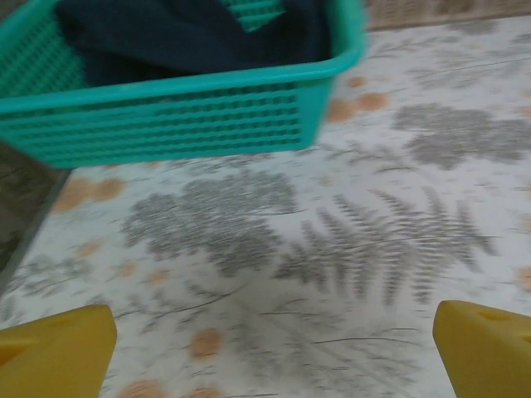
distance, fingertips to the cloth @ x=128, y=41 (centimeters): 25.9
